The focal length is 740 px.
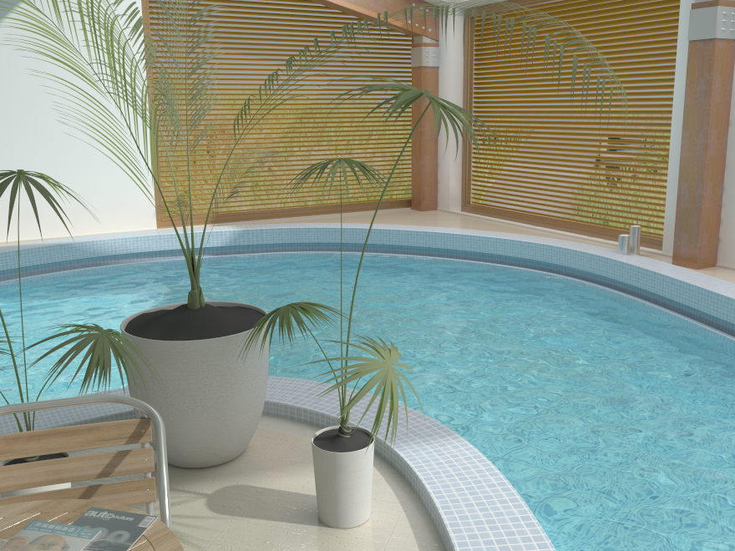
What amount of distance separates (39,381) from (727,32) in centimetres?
658

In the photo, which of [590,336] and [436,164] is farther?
[436,164]

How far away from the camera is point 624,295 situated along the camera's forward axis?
732 centimetres

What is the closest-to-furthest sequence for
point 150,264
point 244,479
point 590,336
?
point 244,479, point 590,336, point 150,264

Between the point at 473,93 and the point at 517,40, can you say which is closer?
the point at 517,40

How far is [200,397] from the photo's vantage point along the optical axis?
10.4 feet

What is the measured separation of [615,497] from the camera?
357cm

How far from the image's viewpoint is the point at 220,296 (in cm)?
746

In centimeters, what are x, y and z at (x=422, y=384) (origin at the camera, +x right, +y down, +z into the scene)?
(37, 74, 505)

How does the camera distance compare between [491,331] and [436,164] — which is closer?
[491,331]

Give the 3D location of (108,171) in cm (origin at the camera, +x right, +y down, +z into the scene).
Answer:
(-331, -133, 949)

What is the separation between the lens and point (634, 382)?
16.5ft

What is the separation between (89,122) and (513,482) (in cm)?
756

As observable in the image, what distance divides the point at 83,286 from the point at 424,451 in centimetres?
570

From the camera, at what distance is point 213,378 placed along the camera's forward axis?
3.16 m

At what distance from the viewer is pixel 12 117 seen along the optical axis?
8841 mm

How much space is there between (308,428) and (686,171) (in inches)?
205

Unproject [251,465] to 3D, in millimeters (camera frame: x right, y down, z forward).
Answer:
(-526, 863, 3389)

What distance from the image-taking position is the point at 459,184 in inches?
448

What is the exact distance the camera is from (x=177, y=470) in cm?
335

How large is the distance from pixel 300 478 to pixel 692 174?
556cm

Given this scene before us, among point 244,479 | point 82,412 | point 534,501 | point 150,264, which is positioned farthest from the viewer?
point 150,264

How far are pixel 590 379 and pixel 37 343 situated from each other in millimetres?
3726
